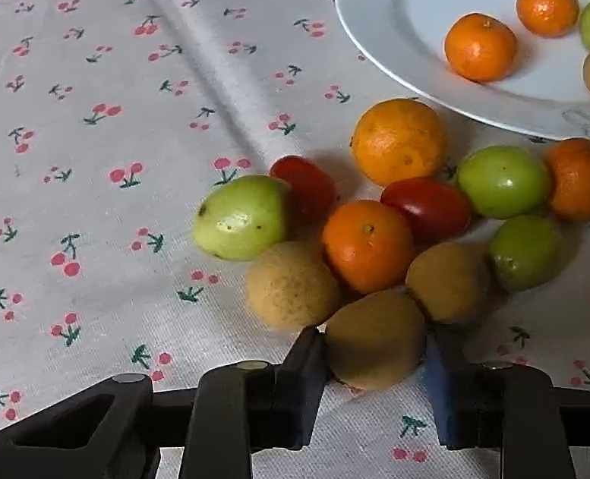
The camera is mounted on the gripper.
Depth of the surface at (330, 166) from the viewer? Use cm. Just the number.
21.8
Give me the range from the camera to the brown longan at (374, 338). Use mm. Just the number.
150
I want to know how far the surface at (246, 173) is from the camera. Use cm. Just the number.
22.0
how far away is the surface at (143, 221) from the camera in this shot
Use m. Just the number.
0.210
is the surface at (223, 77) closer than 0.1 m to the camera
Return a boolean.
False
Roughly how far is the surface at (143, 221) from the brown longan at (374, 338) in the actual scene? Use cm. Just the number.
10.4
